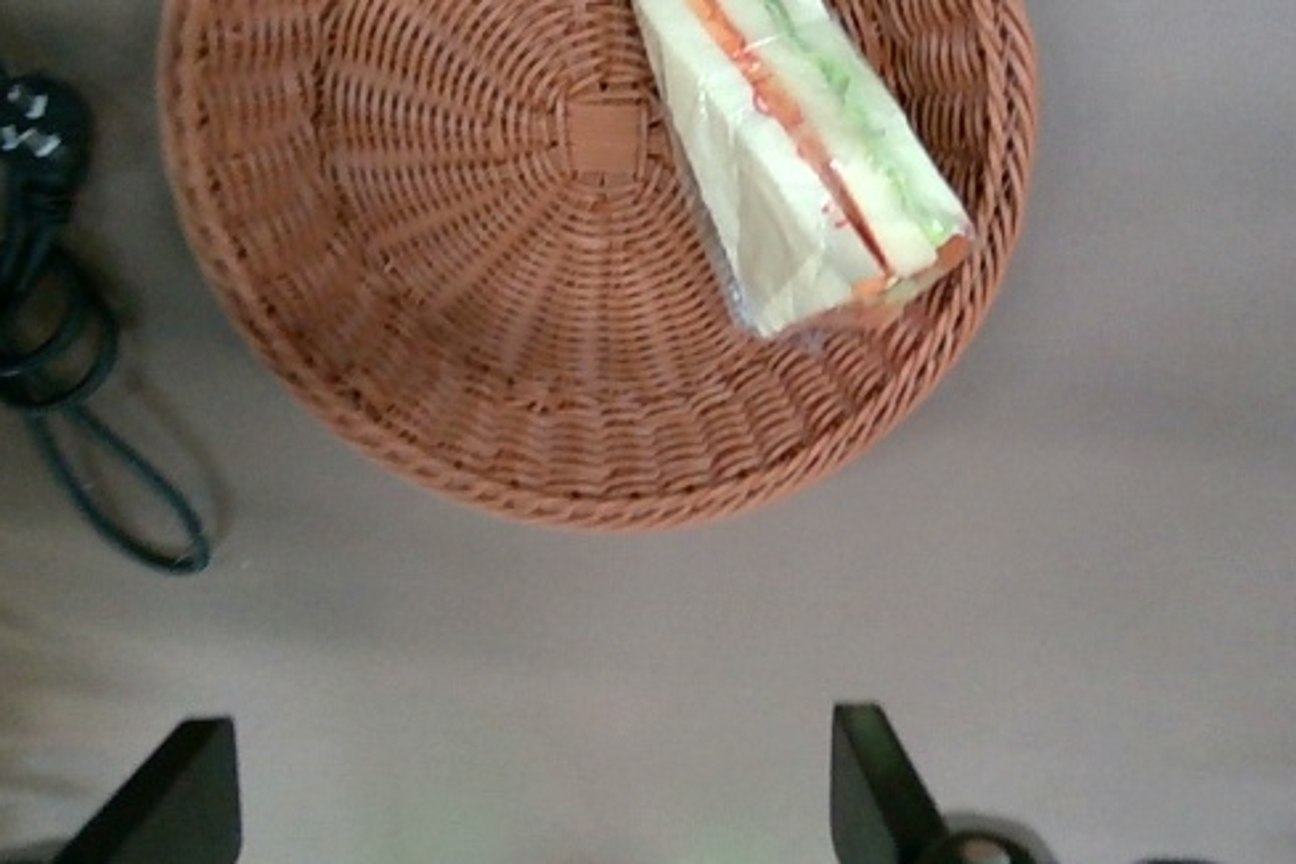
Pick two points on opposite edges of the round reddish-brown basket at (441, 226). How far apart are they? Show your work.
Real size ≈ 29.2 cm
Edge pixels: (165, 116), (1034, 116)
Apparent size = 1034 - 165 = 869 px
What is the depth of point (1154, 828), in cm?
53.7
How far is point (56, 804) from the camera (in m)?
0.556
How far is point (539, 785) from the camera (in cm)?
53.8
